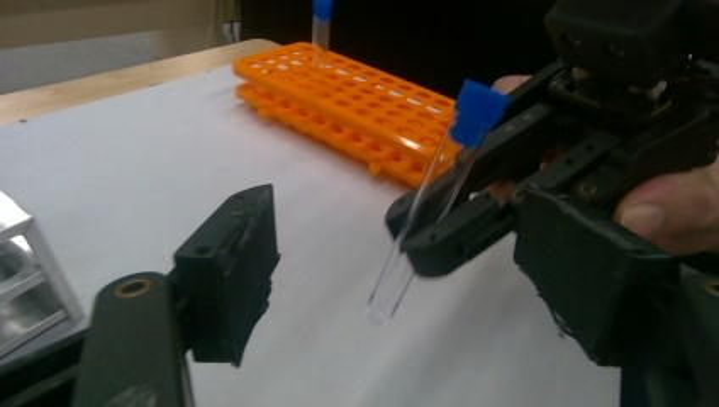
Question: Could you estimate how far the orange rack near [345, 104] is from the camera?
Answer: 35.0 cm

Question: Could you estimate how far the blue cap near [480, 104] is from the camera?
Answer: 12.1 cm

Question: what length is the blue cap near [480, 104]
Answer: 2.0 cm

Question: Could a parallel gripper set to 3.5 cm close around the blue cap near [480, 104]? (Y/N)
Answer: Y

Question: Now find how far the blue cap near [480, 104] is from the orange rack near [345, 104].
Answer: 24.3 cm

